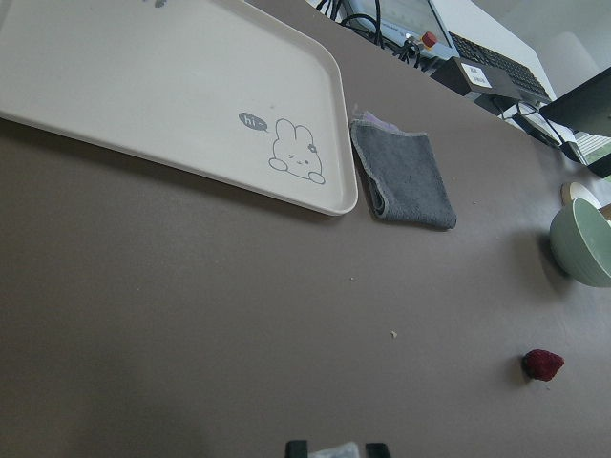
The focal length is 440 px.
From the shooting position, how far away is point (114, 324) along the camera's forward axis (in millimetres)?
252

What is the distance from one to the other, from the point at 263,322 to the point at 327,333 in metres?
0.06

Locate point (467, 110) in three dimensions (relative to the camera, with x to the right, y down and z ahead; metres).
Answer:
(0.246, -0.185, 0.677)

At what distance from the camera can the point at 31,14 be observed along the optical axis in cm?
30.7

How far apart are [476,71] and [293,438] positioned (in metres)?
0.82

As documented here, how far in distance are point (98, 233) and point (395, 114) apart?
0.39 m

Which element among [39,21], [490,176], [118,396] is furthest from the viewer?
[490,176]

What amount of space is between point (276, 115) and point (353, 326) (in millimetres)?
202

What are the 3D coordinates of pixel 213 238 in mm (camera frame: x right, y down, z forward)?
(-66, 5, 315)

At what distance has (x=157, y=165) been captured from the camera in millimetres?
315

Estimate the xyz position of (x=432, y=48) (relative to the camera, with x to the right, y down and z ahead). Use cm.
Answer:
(24.7, -35.7, 86.4)

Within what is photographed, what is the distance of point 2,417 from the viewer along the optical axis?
205 mm

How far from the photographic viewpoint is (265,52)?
443 millimetres

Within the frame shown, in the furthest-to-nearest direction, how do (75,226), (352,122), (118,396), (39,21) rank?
(352,122) > (39,21) > (75,226) > (118,396)

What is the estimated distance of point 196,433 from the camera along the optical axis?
25.2 centimetres

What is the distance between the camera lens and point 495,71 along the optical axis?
942mm

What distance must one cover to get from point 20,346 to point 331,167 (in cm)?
28.8

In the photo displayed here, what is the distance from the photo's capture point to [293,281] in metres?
0.34

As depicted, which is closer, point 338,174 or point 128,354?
point 128,354

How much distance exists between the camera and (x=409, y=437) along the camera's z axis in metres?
0.34

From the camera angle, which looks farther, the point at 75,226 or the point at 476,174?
the point at 476,174

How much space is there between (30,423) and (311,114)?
13.38 inches

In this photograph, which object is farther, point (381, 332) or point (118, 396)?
point (381, 332)
